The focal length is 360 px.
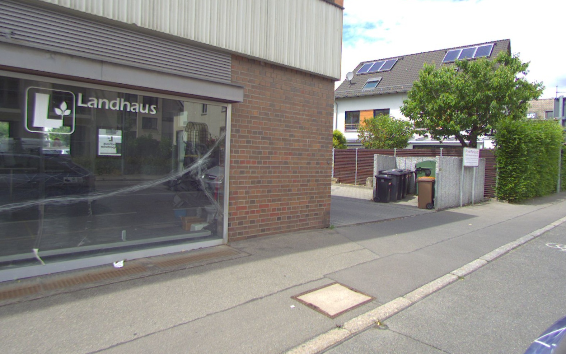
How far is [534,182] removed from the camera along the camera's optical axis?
45.3 ft

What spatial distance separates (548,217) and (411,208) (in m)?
3.48

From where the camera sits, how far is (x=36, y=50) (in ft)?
11.8

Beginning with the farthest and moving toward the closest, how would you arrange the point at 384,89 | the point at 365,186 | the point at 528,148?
the point at 384,89
the point at 365,186
the point at 528,148

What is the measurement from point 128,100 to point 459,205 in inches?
422

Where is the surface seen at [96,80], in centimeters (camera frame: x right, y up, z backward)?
(-234, 116, -428)

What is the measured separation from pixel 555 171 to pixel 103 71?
63.5 feet

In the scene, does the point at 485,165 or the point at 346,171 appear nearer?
the point at 485,165

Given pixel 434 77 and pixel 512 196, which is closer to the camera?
pixel 512 196

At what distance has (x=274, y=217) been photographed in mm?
6517

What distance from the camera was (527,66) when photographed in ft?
48.9

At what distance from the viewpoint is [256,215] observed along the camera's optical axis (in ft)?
20.4

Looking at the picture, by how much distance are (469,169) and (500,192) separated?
2.12 m

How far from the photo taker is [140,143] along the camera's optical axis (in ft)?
49.4

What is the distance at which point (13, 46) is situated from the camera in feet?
11.4

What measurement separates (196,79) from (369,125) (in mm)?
16104

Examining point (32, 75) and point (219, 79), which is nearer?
point (32, 75)

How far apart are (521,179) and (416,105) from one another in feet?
17.8

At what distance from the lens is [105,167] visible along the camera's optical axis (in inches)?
566

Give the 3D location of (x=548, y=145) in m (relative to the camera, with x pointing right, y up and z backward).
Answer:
(10.34, 1.22, -14.61)

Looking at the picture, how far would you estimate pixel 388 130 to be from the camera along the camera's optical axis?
22769mm

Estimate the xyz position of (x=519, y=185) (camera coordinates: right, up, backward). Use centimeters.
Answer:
(848, -27, -1344)

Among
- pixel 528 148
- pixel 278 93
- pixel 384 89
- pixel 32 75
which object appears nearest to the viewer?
pixel 32 75
